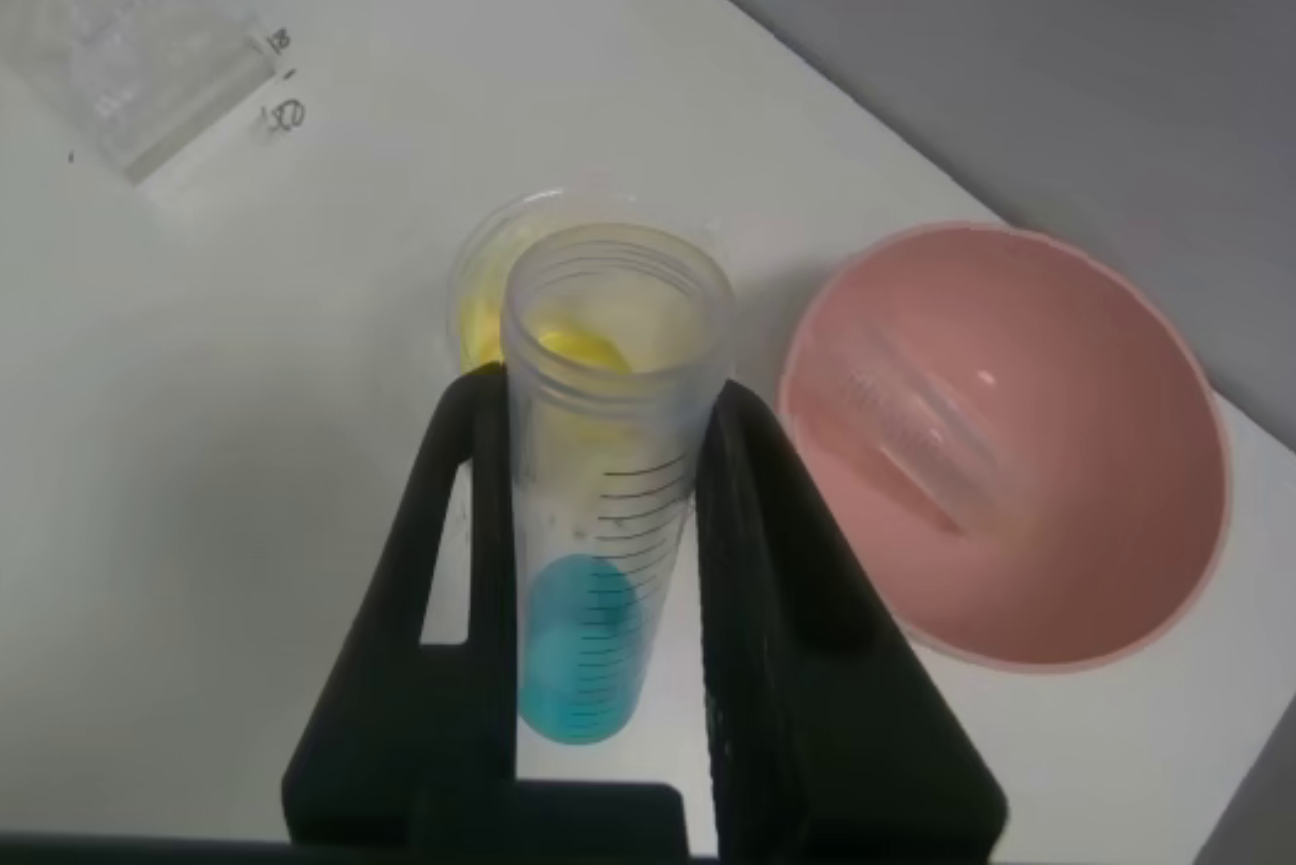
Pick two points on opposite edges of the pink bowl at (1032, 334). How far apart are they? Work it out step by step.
Physical size ≈ 14.9 cm
Edge pixels: (901, 234), (1132, 650)
Size in the image = √((1132 − 901)² + (650 − 234)²) = 476 px
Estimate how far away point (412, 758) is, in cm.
7.0
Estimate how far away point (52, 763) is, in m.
0.278
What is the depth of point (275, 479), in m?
0.309
